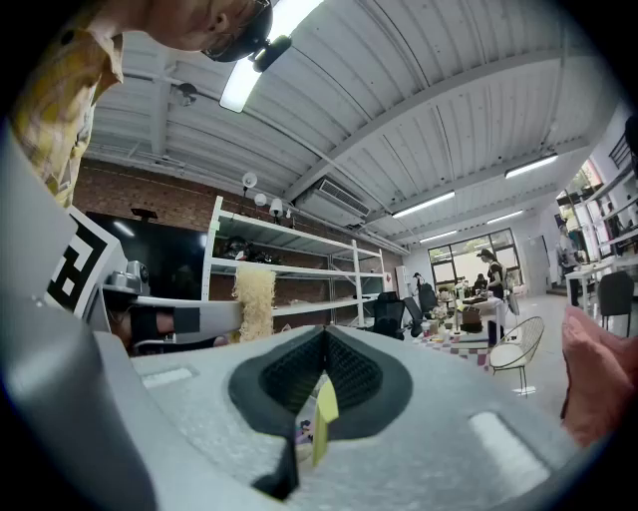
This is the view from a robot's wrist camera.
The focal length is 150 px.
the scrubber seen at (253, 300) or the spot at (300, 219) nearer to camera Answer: the scrubber seen at (253, 300)
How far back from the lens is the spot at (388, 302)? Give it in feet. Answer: 7.1 feet
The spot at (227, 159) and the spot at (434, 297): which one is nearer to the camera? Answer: the spot at (227, 159)
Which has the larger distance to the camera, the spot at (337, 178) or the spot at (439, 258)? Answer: the spot at (439, 258)
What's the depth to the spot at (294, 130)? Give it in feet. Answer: 4.8 feet
